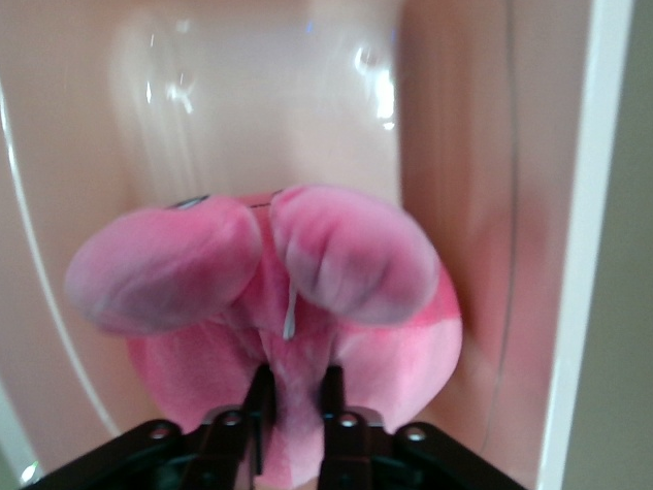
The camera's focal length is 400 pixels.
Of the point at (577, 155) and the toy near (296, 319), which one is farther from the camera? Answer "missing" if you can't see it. the point at (577, 155)
